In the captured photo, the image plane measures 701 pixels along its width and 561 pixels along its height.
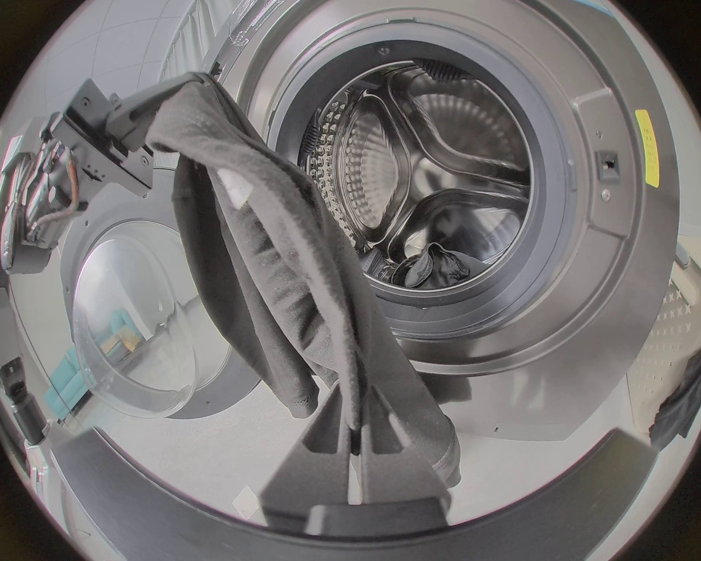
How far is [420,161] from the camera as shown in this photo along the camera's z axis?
344 mm

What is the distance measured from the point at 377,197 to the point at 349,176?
0.097m

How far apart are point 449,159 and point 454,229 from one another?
0.179 metres

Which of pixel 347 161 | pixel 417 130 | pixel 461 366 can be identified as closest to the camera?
pixel 461 366

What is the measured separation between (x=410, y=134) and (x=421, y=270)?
0.290m

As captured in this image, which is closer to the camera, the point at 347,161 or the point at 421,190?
the point at 421,190

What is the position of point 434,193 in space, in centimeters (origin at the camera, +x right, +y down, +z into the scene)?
(18.2, -19.0, 37.2)

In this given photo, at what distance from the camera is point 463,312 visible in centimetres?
18.8

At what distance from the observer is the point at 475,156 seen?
0.958 ft

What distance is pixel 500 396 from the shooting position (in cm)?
19.3

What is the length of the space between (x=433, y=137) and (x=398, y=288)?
1.036ft

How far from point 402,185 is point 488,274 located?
291 mm

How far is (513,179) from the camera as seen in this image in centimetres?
27.9

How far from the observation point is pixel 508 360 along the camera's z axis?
0.166 metres

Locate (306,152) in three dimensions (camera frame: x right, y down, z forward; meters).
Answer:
(-0.063, -0.181, 0.234)

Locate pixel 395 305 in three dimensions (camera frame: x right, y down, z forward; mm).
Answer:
(66, 38, 278)

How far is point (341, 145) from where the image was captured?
42.3 centimetres

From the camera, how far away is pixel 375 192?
459 millimetres

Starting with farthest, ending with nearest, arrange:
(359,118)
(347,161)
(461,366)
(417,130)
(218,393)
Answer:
(347,161), (359,118), (417,130), (218,393), (461,366)

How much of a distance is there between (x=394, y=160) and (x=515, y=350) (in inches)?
16.71

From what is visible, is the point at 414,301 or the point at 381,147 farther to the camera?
the point at 381,147

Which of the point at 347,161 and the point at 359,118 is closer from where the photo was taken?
the point at 359,118

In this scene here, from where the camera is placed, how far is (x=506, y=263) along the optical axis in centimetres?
17.7
